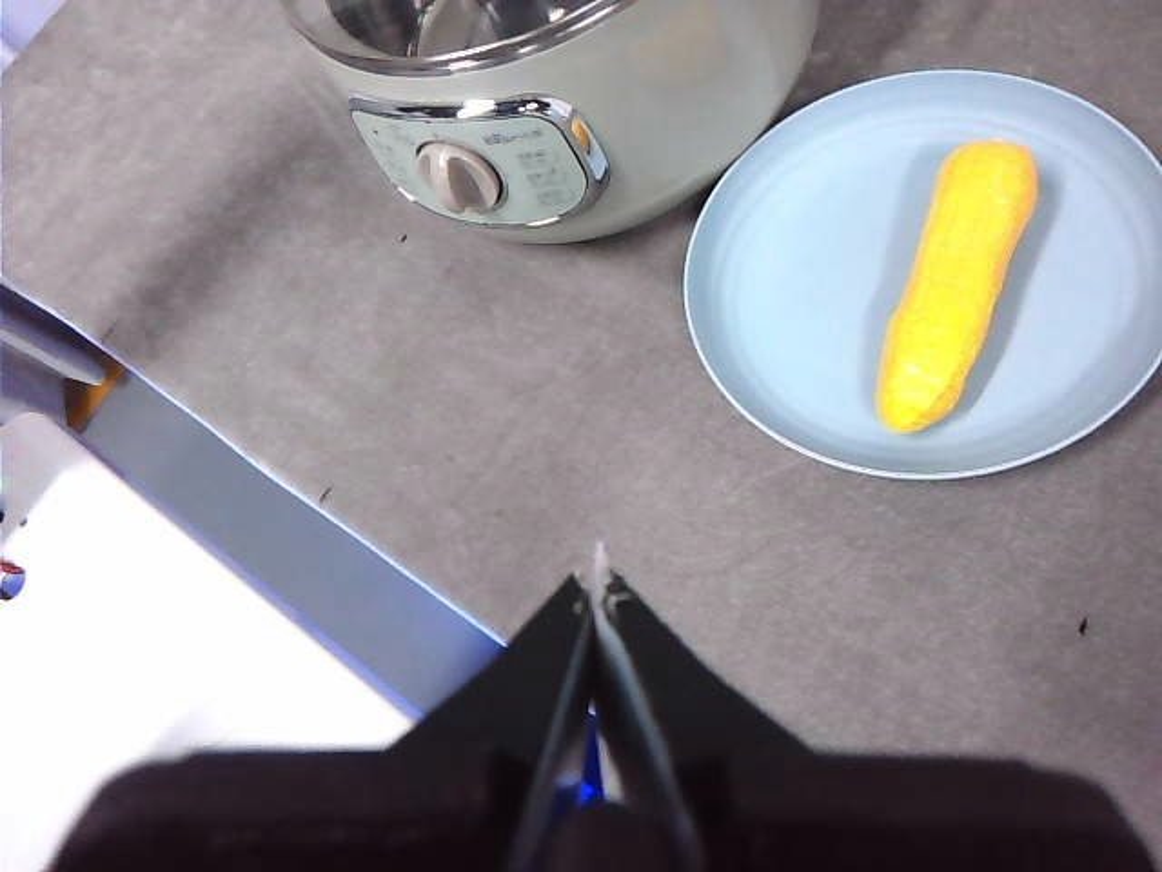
Prompt: Can you tell me if the blue plate at x=805, y=240 is right or left of the corn in this shot?
Response: left

Prompt: I need the lid at the blue plate at x=805, y=240. Do I move it left or right in the picture?
Response: right

Prompt: Hey, in this wrist-cam shot, is the lid down or up from the corn?
Response: up

Prompt: Against the blue plate at x=805, y=240, is the lid down or up in the picture?
Response: up

